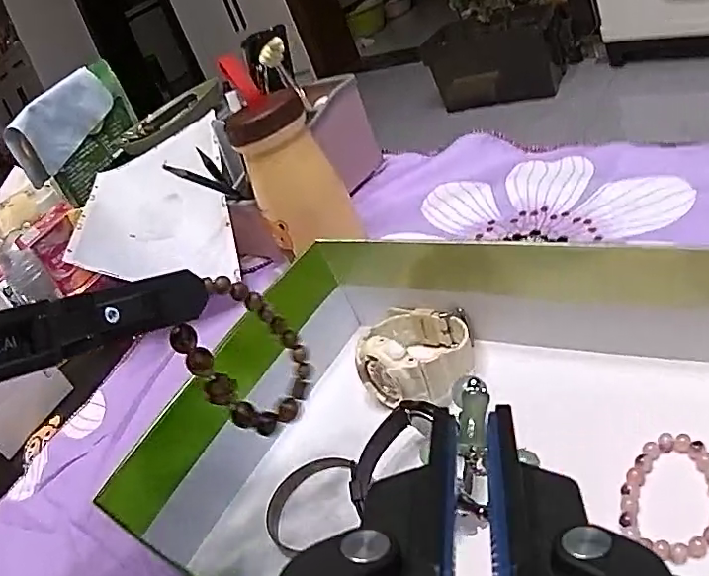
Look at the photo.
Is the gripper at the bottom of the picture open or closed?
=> Nearly closed, with a narrow gap
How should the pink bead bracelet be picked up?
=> Grip it gently by a few beads and lift slowly so the string isn't strained.
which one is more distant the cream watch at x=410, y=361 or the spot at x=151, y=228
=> The spot at x=151, y=228
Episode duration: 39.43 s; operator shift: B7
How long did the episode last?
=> The episode lasted 39.43 s.
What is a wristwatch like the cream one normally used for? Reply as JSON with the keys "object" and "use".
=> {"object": "cream wristwatch", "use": "telling the time while worn on the wrist"}
